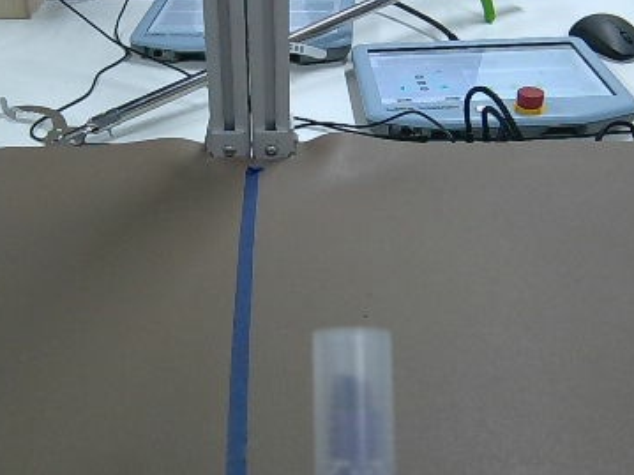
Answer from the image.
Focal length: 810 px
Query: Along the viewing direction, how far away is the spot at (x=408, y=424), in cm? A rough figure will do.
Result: It's 42 centimetres away.
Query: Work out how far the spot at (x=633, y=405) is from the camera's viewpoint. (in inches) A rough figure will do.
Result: Around 17 inches.
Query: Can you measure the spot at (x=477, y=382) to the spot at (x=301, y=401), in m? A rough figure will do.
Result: Best guess: 0.10 metres.
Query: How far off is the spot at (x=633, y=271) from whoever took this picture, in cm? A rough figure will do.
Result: That's 53 centimetres.
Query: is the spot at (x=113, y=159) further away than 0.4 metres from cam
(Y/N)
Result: Y
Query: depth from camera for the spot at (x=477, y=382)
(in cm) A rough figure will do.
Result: 45 centimetres.
